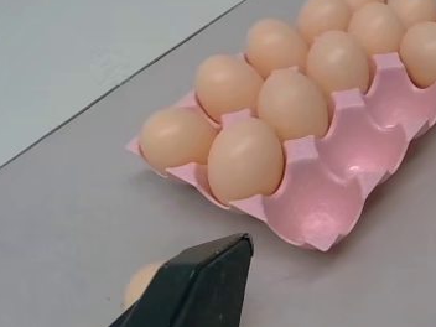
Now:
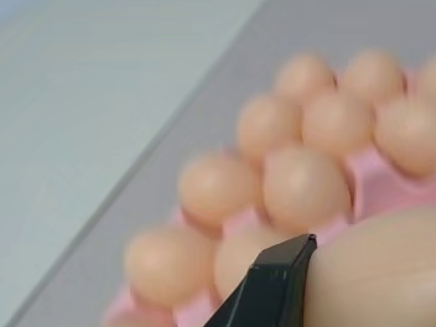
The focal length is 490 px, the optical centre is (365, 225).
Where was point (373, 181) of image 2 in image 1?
[388, 75]
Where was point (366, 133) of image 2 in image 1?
[395, 42]
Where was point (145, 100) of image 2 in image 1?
out of view
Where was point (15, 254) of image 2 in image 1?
[101, 58]
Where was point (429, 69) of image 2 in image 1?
out of view
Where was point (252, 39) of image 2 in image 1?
out of view
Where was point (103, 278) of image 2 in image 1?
[167, 92]
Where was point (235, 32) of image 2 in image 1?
out of view
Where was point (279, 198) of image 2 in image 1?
[318, 64]
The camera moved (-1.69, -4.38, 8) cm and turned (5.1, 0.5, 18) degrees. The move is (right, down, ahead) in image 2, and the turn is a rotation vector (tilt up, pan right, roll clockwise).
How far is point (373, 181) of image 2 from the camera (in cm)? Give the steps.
In image 1: (388, 75)
Lens distortion: small
With the camera's turn undone = (388, 75) rotated by (-5.1, -0.5, -18) degrees = (344, 122)
Disparity in y = 122 - 181 = -59 px
Pixels from centre = 122 - 225 = -103 px
Depth = (focal length * move down - pixels from centre * move ahead) / disparity = (490 * (-4.38) - (-103) * 8) / (-59) = (-2146.2 - (-824)) / (-59) = -1322.2 / (-59) = 22.4 cm
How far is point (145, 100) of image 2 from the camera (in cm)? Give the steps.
In image 1: out of view, so can't triangulate
Estimated depth ~ 38.4 cm
